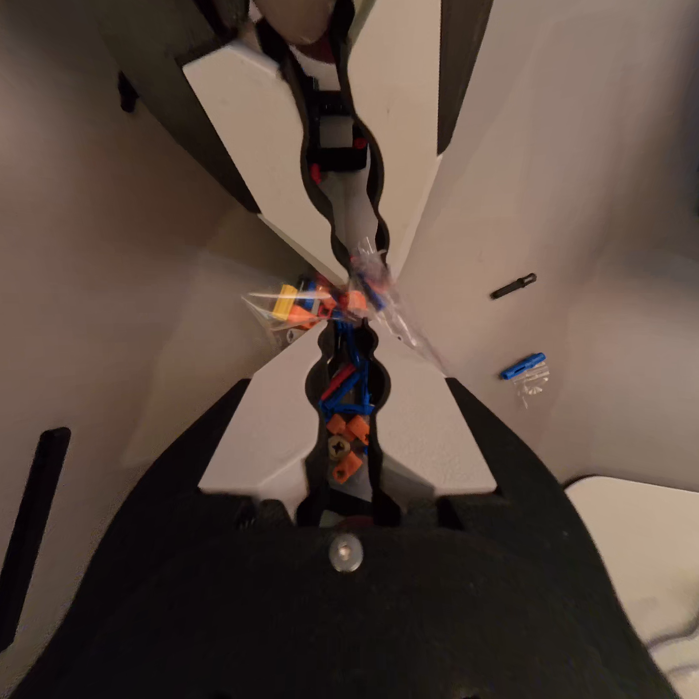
Relative to the camera, pixel x=65, y=31 sits at a depth of 15.7 centimetres.
Between pixel x=459, y=328 and pixel x=467, y=646, the one that lies farther from the camera is pixel x=459, y=328.
Pixel x=449, y=374 appears at a camera distance of 15.8 centimetres.
The distance from the camera to pixel x=140, y=282 is 15.2 centimetres.
